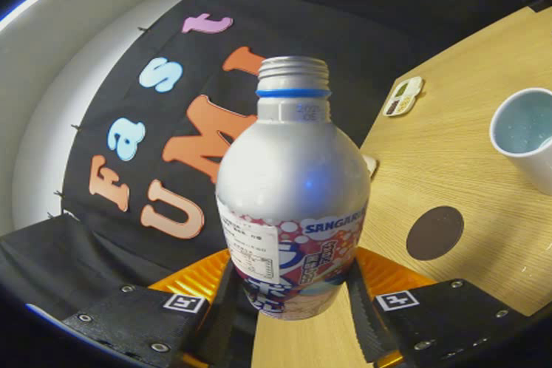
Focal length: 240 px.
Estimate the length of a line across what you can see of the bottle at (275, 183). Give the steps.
Real size ≈ 5.9 cm
Opposite edges: (218, 172), (367, 203)
Apparent size = √((367 - 218)² + (203 - 172)²) = 152 px
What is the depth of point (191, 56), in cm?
73.1
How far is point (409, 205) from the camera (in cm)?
29.2
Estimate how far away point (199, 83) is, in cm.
74.4
